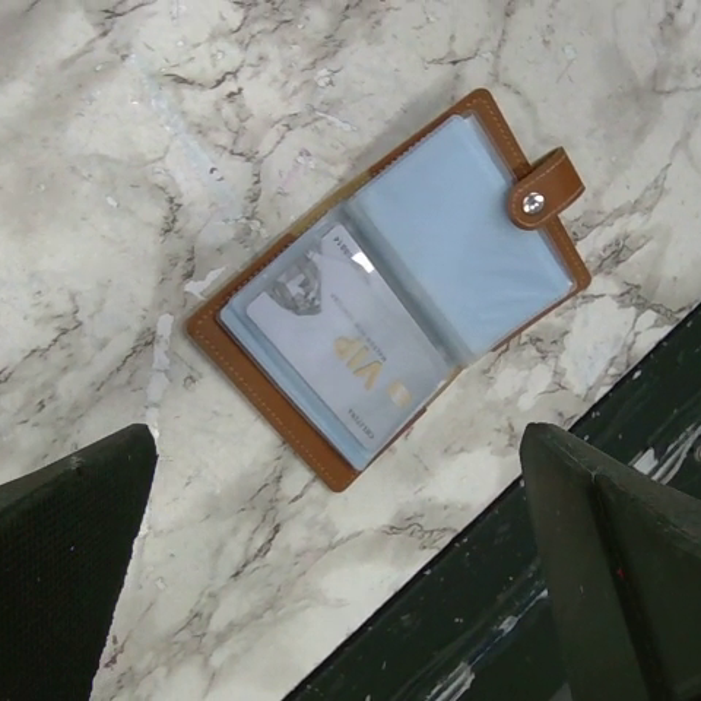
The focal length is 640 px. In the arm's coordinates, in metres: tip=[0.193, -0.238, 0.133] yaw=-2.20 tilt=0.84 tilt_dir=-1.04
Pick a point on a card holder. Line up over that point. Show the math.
Card holder: pixel (428, 262)
Spot straight below the gripper: (228, 370)
Error right in the picture ≈ 0.084 m
Error up in the picture ≈ 0.044 m
Picture right, in the arm's axes = (cos(yaw), sin(yaw)) = (cos(-2.20), sin(-2.20)) = (-0.589, -0.808)
Picture up, in the arm's axes = (-sin(yaw), cos(yaw)) = (0.808, -0.589)
Move = error right × picture right + error up × picture up = 0.084 × (-0.589, -0.808) + 0.044 × (0.808, -0.589) = (-0.014, -0.094) m
Target = tip + move = (0.193, -0.238) + (-0.014, -0.094) = (0.179, -0.332) m
Distance to move = √((-0.014)² + (-0.094)²) = 0.095 m
Lined up already (within 0.02 m)? 0.095 ≥ 0.02, so no
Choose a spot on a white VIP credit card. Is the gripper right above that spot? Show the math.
White VIP credit card: pixel (329, 314)
Spot straight below the gripper: (228, 370)
Error right in the picture ≈ 0.041 m
Error up in the picture ≈ 0.022 m
Picture right, in the arm's axes = (cos(yaw), sin(yaw)) = (cos(-2.20), sin(-2.20)) = (-0.589, -0.808)
Picture up, in the arm's axes = (-sin(yaw), cos(yaw)) = (0.808, -0.589)
Move = error right × picture right + error up × picture up = 0.041 × (-0.589, -0.808) + 0.022 × (0.808, -0.589) = (-0.006, -0.046) m
Target = tip + move = (0.193, -0.238) + (-0.006, -0.046) = (0.187, -0.284) m
Distance to move = √((-0.006)² + (-0.046)²) = 0.046 m
Lined up (within 0.02 m)? 0.046 ≥ 0.02, so no
